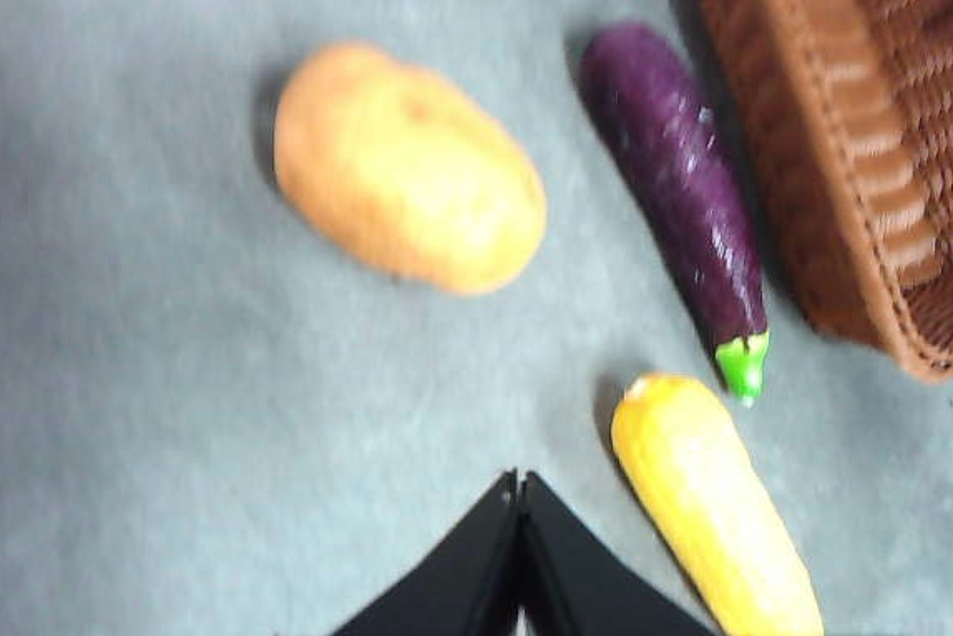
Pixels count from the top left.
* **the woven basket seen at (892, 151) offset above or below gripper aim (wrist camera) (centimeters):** up: 2.2
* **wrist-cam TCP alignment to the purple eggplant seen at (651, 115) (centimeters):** right: 5.4; up: 5.2
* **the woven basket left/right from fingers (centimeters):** right: 22.0
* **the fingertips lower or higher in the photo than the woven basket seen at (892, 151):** lower
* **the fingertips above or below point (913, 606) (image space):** above
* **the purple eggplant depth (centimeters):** 30.6
